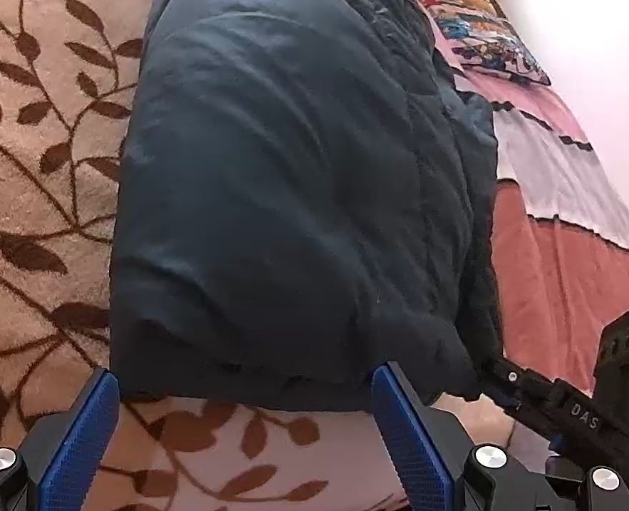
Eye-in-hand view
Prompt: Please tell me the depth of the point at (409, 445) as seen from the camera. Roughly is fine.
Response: 3 inches

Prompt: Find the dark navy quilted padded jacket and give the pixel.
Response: (295, 152)

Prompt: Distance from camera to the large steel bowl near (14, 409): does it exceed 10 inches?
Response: Not in the image

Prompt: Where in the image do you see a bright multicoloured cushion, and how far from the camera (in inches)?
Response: (487, 23), 43 inches

